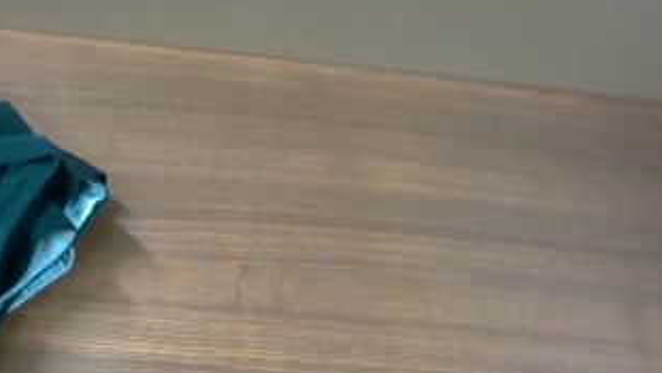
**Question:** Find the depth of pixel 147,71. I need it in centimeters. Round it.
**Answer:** 74 cm.

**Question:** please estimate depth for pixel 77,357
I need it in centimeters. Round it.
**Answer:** 52 cm.

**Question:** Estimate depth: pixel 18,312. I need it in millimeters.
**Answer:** 525 mm.

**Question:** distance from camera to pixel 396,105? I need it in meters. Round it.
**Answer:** 0.79 m.

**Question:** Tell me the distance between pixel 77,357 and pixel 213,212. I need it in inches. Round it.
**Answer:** 7 in.

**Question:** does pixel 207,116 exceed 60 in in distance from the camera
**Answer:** No.

